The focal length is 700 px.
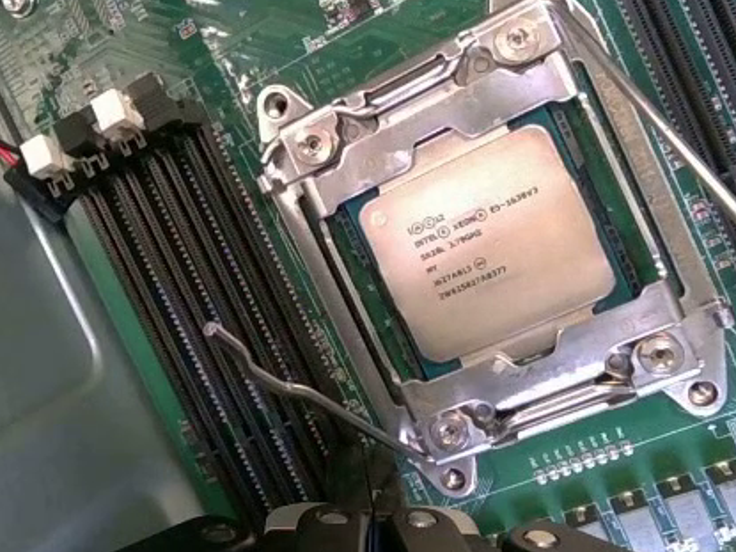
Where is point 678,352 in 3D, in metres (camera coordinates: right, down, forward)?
(0.063, 0.015, 0.147)

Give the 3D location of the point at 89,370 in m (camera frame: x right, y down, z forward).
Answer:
(-0.066, 0.022, 0.161)

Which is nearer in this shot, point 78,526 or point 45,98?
point 78,526

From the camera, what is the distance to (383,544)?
0.114 meters

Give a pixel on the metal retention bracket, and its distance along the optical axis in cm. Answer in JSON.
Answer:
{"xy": [516, 93], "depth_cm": 14.1}

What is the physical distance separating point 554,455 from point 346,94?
0.092m

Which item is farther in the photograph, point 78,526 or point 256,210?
point 256,210

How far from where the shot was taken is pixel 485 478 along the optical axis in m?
0.162

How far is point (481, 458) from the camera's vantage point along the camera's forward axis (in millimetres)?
162

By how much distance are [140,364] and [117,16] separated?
0.084 meters

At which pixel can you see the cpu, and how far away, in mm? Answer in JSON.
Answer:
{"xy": [493, 249], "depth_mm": 146}

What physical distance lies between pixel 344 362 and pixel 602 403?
0.056 meters

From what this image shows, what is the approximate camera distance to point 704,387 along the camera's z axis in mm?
150

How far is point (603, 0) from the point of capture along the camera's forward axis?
0.464 ft

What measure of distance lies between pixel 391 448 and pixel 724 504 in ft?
0.234

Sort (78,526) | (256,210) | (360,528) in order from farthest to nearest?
(256,210), (78,526), (360,528)

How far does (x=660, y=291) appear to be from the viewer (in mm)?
143

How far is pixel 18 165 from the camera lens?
15.4cm

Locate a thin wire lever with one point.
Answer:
[320,400]

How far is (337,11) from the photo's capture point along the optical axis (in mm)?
151
